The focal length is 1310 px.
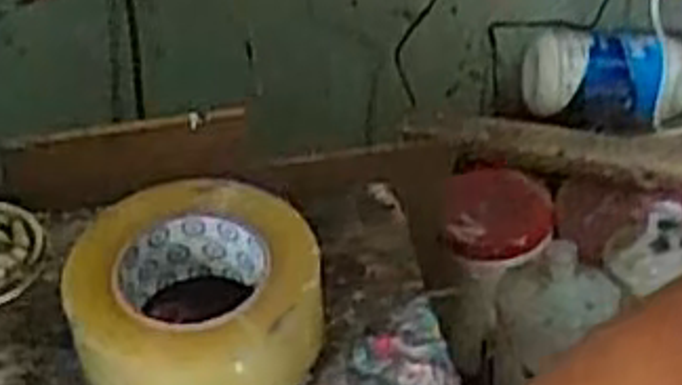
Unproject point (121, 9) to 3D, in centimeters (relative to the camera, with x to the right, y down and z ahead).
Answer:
(-18.6, -15.5, 110.0)

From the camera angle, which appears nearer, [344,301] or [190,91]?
[344,301]

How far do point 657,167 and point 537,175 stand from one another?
0.098 m

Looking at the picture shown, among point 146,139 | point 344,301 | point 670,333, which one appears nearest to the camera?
point 670,333

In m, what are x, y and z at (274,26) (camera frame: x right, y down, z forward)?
(-0.060, -0.150, 1.174)

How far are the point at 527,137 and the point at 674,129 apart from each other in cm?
16.9

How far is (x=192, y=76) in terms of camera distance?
3.962ft

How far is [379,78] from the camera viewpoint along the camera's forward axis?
1.206m

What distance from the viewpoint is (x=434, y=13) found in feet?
3.706

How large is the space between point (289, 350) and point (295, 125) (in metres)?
0.570

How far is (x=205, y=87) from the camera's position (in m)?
1.221

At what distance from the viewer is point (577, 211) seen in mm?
1042

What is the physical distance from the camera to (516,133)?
3.438ft

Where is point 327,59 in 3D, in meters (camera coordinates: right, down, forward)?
(-0.013, -0.124, 1.224)

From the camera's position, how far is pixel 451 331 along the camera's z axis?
3.561ft

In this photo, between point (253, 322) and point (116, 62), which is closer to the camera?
point (253, 322)

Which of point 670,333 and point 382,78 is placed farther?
point 382,78

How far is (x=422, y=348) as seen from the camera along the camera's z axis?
2.333 ft

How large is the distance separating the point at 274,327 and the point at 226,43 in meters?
0.563

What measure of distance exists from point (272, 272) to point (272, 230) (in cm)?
2.5

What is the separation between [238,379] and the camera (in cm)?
65.8

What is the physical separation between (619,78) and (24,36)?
0.510 m

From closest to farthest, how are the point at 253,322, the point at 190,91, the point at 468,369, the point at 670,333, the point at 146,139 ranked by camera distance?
the point at 670,333
the point at 253,322
the point at 146,139
the point at 468,369
the point at 190,91
